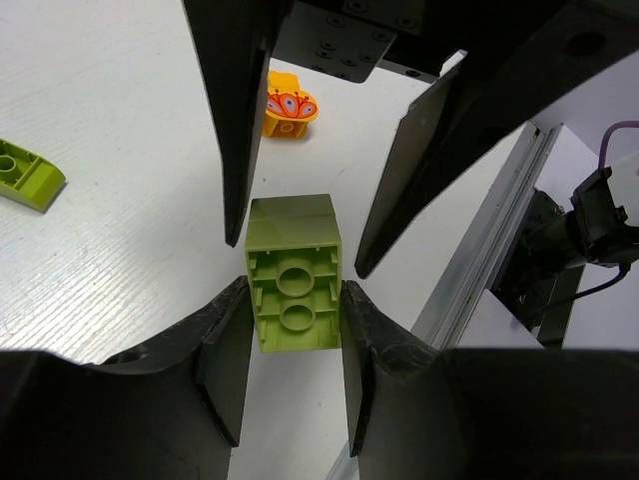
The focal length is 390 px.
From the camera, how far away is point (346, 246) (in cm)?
38.9

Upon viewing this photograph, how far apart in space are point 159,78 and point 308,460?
14.25 inches

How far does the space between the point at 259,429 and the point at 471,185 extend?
0.386 metres

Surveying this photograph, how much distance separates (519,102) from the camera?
0.098 metres

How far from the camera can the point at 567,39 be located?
0.080 metres

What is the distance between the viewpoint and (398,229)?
14.1cm

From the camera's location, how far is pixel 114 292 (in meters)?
0.290

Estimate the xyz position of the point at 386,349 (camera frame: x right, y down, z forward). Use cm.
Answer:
(1.5, 2.2, 8.1)

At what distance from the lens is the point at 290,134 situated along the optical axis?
1.329 ft

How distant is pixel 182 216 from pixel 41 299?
0.386 feet

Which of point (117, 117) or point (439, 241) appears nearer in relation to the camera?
point (117, 117)

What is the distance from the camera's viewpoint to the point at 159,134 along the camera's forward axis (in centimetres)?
35.0

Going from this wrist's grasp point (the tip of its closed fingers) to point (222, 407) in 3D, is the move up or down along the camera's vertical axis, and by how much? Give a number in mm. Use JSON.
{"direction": "down", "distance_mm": 22}

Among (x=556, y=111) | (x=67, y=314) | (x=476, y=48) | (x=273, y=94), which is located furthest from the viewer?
(x=556, y=111)

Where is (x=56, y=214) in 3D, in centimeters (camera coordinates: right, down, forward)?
(-19.3, -2.2, 29.3)

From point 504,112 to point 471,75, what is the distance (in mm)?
13

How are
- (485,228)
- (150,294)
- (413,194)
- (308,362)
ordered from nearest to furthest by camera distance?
1. (413,194)
2. (150,294)
3. (308,362)
4. (485,228)

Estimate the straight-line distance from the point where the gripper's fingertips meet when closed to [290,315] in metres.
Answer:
0.011

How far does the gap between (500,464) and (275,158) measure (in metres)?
0.379

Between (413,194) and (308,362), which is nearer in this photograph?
(413,194)

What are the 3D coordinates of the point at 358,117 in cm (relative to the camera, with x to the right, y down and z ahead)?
(5.5, -14.9, 46.1)

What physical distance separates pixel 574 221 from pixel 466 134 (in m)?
0.401

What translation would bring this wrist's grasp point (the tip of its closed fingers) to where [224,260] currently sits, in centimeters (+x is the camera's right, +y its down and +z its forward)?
(-6.9, -0.3, 18.3)

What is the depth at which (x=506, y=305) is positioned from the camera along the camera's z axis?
0.443 meters

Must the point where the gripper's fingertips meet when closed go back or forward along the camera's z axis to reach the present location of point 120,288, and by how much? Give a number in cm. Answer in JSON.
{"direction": "forward", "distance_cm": 14.3}

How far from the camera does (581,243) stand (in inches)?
16.56

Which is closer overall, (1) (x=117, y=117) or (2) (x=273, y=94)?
(1) (x=117, y=117)
